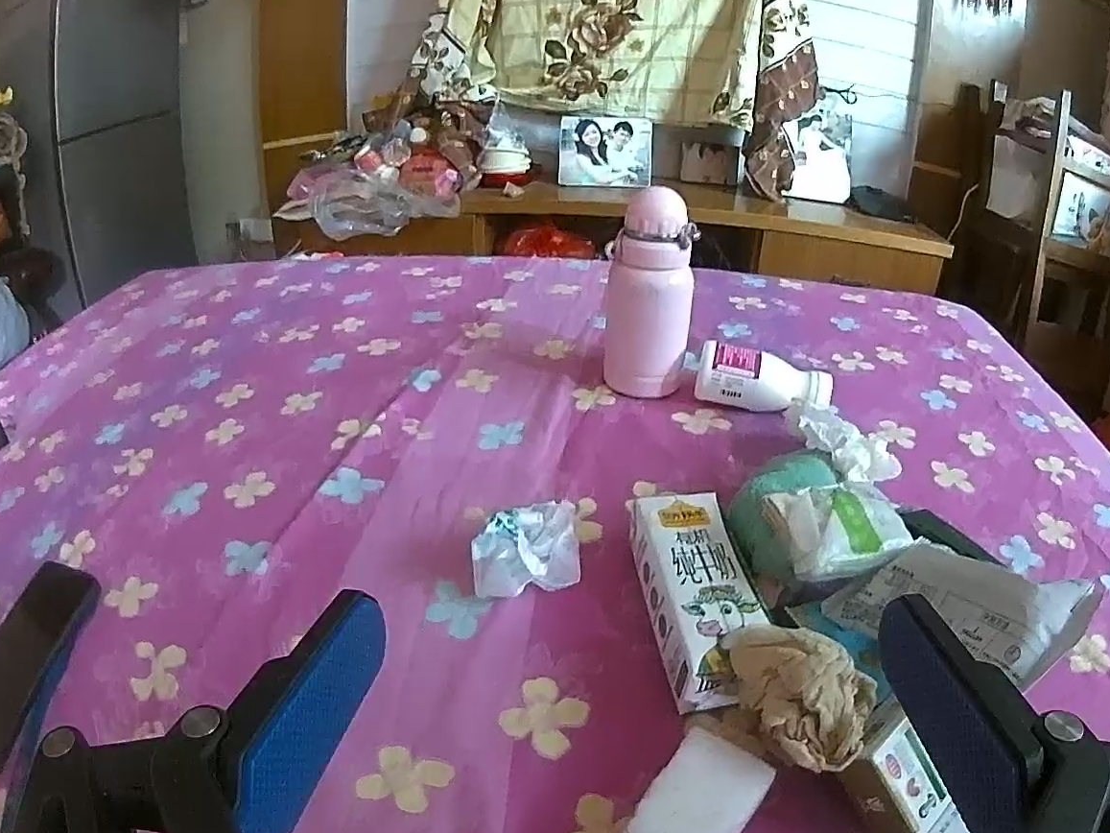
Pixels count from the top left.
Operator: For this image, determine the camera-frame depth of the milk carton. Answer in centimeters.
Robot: 26.7 centimeters
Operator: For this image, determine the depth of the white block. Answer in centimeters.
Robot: 18.5 centimeters
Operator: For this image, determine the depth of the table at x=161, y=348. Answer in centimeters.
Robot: 53.8 centimeters
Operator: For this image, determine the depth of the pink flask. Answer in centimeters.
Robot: 43.6 centimeters
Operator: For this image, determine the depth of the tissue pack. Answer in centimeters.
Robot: 26.9 centimeters
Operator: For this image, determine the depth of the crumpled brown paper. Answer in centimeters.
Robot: 20.4 centimeters
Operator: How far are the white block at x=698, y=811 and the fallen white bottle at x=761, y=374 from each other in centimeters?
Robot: 33.4 centimeters
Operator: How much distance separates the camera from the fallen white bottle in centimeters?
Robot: 45.1 centimeters
